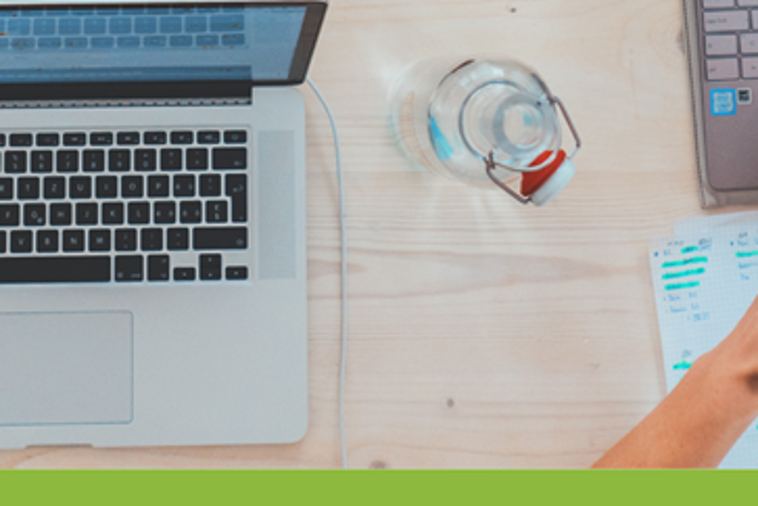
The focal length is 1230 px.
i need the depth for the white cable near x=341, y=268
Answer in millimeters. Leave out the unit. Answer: 913
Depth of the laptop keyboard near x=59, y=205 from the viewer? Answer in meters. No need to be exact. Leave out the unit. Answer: 0.87
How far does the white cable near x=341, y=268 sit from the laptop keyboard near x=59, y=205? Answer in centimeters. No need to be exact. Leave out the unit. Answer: 21
